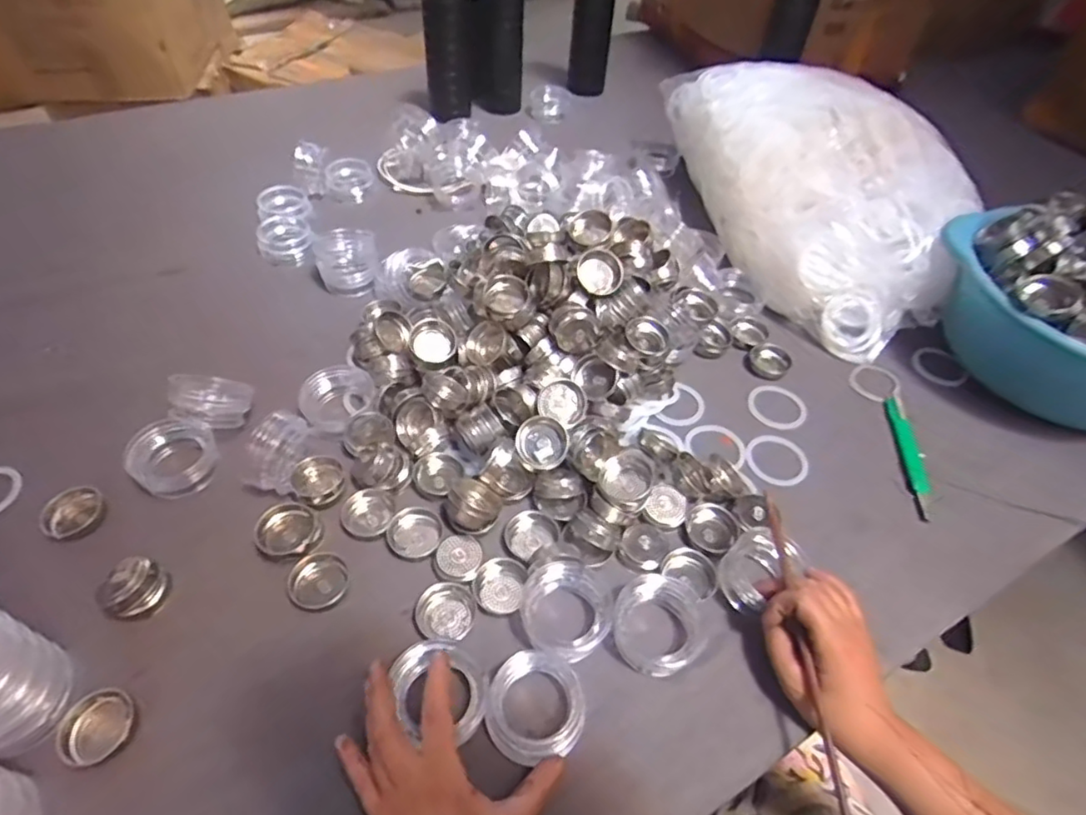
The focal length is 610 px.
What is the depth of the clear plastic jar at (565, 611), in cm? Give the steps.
Edges: (570, 560), (570, 663)
Actual span parallel to the image plane ≈ 7.8 cm
Span in the image = 663 − 560 = 103 px
Depth = focal length × actual span ÷ span in the image = 610 × 7.8 ÷ 103 = 46.2 cm
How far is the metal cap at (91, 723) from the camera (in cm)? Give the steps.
Edges: (58, 727), (135, 726)
Actual span parallel to the image plane ≈ 5.1 cm
Span in the image = √((135 − 58)² + (727 − 726)²) = 77 px
Depth = focal length × actual span ÷ span in the image = 610 × 5.1 ÷ 77 = 40.4 cm
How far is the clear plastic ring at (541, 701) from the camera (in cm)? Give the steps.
Edges: (532, 649), (532, 767)
Actual span parallel to the image plane ≈ 8.4 cm
Span in the image = 767 − 649 = 118 px
Depth = focal length × actual span ÷ span in the image = 610 × 8.4 ÷ 118 = 43.4 cm
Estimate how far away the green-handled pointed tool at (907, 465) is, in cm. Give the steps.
Edges: (891, 396), (928, 521)
Actual span parallel to the image plane ≈ 12.9 cm
Span in the image = √((928 − 891)² + (521 − 396)²) = 130 px
Depth = focal length × actual span ÷ span in the image = 610 × 12.9 ÷ 130 = 60.5 cm
